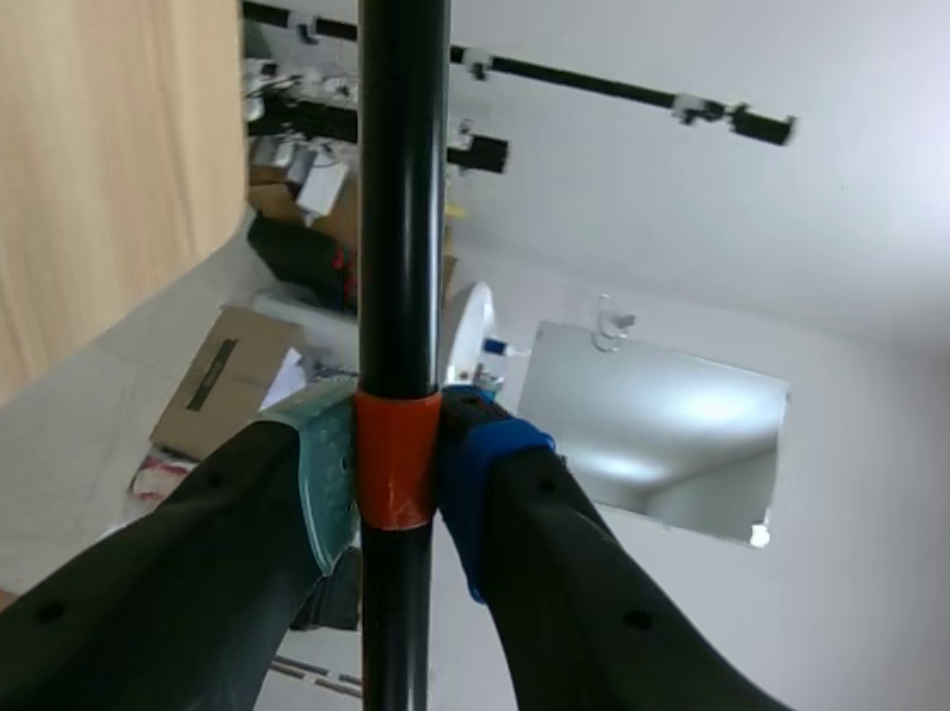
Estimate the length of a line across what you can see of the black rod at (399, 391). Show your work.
Physical size ≈ 1.3 cm
Edge pixels: (358, 391), (438, 391)
Size in the image = 438 − 358 = 80 px
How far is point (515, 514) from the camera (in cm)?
8.7
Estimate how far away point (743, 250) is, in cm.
202.7
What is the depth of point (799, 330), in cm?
236.4
